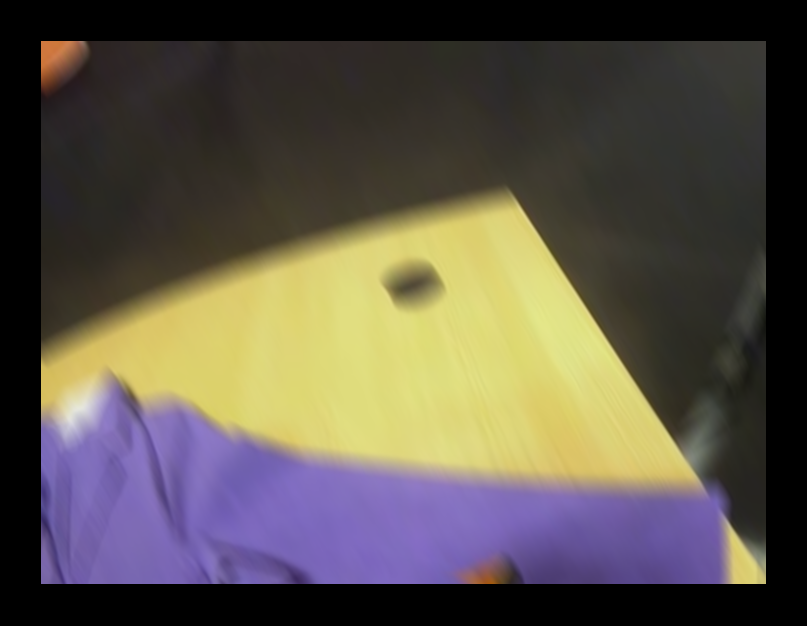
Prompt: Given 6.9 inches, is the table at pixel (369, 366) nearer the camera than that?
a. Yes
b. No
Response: b.

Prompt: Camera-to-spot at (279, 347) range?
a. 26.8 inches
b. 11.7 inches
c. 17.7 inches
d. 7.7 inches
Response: c.

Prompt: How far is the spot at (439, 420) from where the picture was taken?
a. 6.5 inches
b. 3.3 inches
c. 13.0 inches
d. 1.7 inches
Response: c.

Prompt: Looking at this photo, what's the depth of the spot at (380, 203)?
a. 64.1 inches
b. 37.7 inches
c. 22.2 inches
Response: c.

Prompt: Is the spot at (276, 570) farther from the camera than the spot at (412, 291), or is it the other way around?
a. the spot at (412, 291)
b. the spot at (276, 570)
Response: a.

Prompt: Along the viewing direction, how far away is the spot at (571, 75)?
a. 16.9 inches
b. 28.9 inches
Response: a.

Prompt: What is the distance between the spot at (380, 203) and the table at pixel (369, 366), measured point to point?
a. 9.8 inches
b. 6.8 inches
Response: a.

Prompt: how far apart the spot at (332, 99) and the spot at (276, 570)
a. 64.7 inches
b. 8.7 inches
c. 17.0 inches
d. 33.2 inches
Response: c.

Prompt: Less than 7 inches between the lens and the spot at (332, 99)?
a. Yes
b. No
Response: b.

